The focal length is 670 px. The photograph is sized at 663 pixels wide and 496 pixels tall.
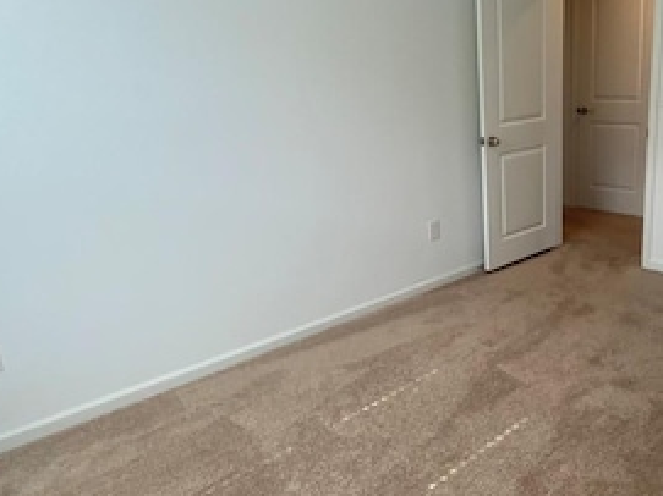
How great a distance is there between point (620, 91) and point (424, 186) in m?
2.38

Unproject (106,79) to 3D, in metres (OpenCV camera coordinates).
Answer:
(-0.81, -0.64, 2.78)

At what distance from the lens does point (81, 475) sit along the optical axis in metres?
2.60

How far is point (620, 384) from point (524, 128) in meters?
2.04

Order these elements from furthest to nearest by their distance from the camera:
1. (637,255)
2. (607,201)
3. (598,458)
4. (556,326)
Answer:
1. (607,201)
2. (637,255)
3. (556,326)
4. (598,458)

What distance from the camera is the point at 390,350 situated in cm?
321

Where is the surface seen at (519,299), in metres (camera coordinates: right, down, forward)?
(1.10, 0.30, 3.67)

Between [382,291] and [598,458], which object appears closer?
[598,458]

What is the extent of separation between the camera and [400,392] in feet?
9.24

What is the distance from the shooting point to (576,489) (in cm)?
205

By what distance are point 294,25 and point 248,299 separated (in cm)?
129

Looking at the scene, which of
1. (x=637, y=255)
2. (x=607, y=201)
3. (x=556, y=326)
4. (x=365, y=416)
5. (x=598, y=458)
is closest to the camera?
(x=598, y=458)

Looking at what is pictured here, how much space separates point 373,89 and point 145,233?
1.34 meters

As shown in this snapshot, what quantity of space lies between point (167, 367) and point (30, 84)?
4.12 ft

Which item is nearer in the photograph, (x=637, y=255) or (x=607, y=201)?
(x=637, y=255)

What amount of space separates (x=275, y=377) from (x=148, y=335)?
56 centimetres

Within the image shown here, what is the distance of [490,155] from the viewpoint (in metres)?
3.98

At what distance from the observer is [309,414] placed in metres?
2.76

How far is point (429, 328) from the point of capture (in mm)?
3405

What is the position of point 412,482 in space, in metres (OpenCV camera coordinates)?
(0.29, 0.79, 2.23)

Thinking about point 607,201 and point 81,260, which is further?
point 607,201

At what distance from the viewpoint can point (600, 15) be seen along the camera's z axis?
5058mm

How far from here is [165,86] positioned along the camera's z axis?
2.90 m
